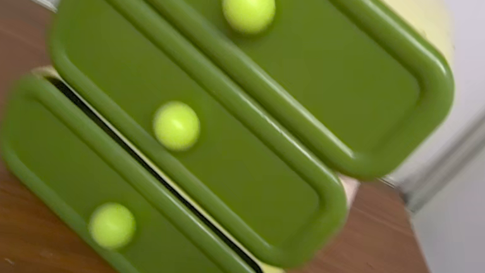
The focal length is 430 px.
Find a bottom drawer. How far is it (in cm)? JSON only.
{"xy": [66, 153], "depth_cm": 25.9}
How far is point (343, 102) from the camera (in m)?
0.208
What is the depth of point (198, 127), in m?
0.234
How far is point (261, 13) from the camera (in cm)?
19.9
